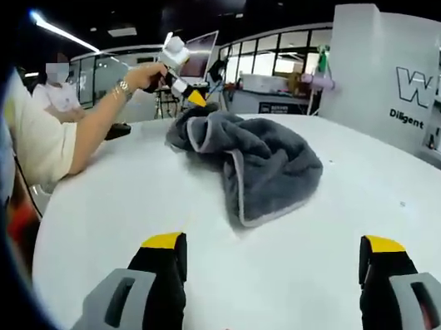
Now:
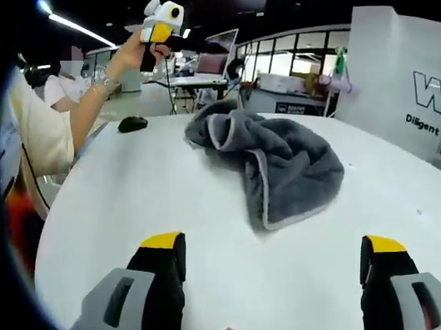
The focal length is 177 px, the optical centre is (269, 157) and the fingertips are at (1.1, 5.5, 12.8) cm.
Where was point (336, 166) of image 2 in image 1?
[314, 163]
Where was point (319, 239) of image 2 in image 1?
[298, 234]
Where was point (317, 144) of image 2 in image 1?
[294, 142]
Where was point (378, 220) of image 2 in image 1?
[360, 214]
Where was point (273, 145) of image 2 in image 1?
[250, 145]
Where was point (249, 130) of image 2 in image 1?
[226, 131]
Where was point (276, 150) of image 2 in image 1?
[254, 149]
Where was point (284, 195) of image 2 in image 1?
[263, 193]
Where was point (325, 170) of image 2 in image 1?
[303, 167]
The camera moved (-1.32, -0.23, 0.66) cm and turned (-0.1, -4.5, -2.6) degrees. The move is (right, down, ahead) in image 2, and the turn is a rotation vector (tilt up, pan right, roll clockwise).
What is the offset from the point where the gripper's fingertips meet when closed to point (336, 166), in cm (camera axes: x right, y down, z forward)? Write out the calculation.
Same point in image 1: (314, 163)
Lens distortion: small
Without the rotation = (314, 163) rotated by (0.1, 4.5, 2.6) degrees = (329, 165)
Shift in x = 329 - 336 = -7 px, too small to triangulate
Depth by eye ≈ 29.1 cm
Right of the camera ≈ 11.6 cm
Down from the camera ≈ 1.6 cm
Offset = (right, down, depth) - fingertips = (11.6, 1.6, 29.1) - (1.1, 5.5, 12.8) = (10.5, -3.9, 16.3) cm
Would the fingertips close on that exact spot? no
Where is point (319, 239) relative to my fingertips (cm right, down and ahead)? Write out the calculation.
Same point in image 1: (298, 234)
Lens distortion: too large to triangulate
Depth by eye ≈ 18.5 cm
Right of the camera ≈ 5.8 cm
Down from the camera ≈ 9.7 cm
Offset = (right, down, depth) - fingertips = (5.8, 9.7, 18.5) - (1.1, 5.5, 12.8) = (4.7, 4.2, 5.7) cm
Would the fingertips close on that exact spot? no
